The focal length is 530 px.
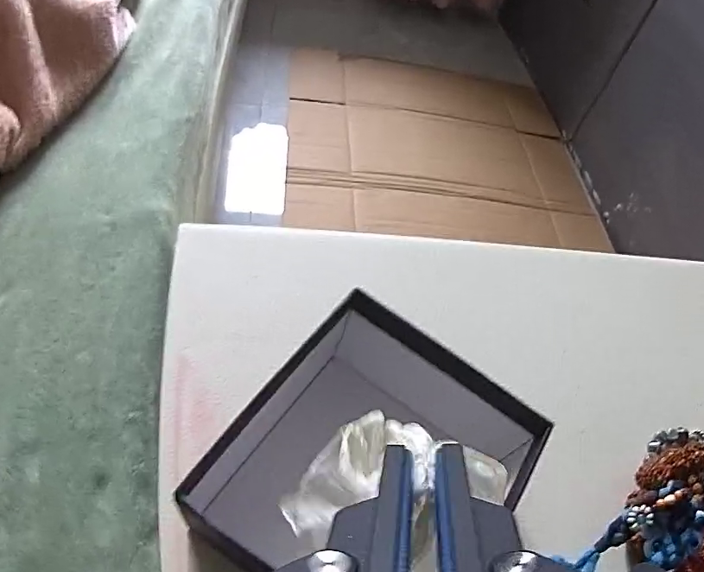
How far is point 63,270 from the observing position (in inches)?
10.53

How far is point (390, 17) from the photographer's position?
146.5 cm

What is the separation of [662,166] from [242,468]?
99.4 centimetres

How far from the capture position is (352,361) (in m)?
0.26

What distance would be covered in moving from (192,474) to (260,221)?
0.77m

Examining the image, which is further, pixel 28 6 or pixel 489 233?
pixel 489 233

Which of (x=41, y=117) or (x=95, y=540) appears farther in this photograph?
(x=41, y=117)

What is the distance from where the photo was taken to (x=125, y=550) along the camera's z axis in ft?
0.65

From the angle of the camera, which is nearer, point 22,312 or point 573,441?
point 22,312

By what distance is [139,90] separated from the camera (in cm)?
37.4

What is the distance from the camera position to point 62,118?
329 millimetres

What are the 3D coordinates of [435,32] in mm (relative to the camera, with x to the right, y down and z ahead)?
(233, -772, 1467)

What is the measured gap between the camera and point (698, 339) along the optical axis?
13.00 inches

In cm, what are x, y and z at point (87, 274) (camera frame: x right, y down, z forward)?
(-14.8, -0.8, 27.0)

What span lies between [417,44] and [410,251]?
4.148 ft

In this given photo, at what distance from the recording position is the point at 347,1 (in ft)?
4.85

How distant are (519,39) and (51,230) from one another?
5.173 feet

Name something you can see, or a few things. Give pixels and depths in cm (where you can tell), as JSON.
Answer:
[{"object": "sheer white organza pouch", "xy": [346, 474]}, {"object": "green cover", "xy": [70, 414], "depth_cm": 22.4}, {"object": "black open box", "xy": [277, 414]}, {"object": "cream table", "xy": [631, 345], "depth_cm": 31.6}]
